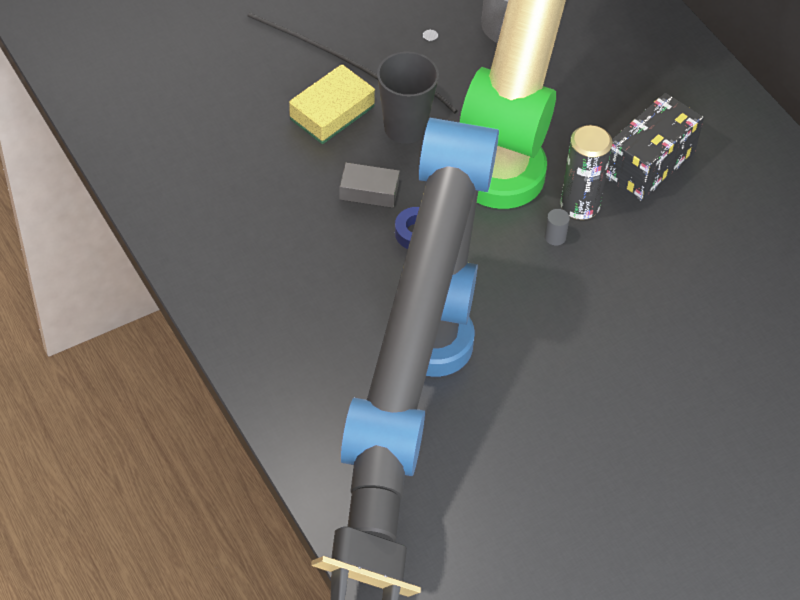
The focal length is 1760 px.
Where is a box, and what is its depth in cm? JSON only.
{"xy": [653, 146], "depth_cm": 232.3}
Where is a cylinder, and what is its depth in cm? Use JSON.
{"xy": [557, 227], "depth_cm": 228.1}
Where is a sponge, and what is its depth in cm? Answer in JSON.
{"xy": [332, 104], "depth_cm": 239.8}
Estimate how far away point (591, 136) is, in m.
2.247
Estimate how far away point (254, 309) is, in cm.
223.3
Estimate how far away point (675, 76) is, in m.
2.501
